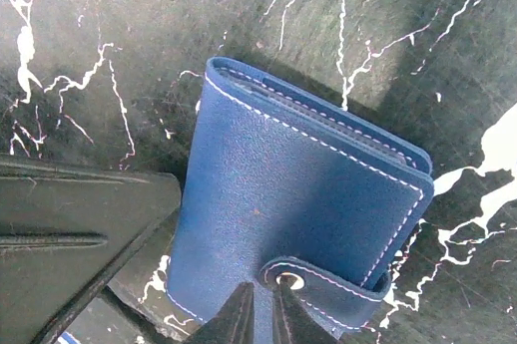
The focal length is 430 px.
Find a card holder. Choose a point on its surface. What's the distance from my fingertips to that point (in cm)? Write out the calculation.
Where the fingertips would meet: pixel (244, 285), depth ~ 14.9 cm
Card holder: pixel (308, 184), depth ~ 12.8 cm
Forward = object depth - fingertip depth = 12.8 - 14.9 = -2.1 cm
Right of the fingertips ~ 2.0 cm
Down from the fingertips ~ -3.2 cm
Straight-line distance = sqrt(forward**2 + right**2 + down**2) = sqrt((-2.1)**2 + 2.0**2 + (-3.2)**2) = 4.3 cm
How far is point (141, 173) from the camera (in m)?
0.153
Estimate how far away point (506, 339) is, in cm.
14.4
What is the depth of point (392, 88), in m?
0.121
